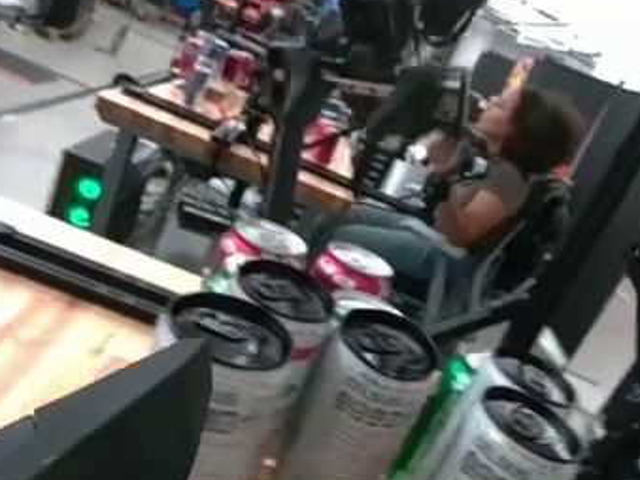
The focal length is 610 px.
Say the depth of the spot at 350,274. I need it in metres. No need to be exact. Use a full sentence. The spot at 350,274 has a depth from the camera of 0.47 metres.
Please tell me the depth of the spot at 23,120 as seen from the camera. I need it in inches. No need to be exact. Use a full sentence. The spot at 23,120 lies at roughly 150 inches from the camera.
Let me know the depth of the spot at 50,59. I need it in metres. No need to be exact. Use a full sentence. Relative to the camera, the spot at 50,59 sits at a depth of 5.04 metres.
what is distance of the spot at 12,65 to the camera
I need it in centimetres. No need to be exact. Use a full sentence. In camera coordinates, the spot at 12,65 has a depth of 450 centimetres.
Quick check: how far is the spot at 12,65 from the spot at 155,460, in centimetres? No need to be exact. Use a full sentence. The actual distance between the spot at 12,65 and the spot at 155,460 is close to 503 centimetres.
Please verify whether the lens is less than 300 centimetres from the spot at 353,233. Yes.
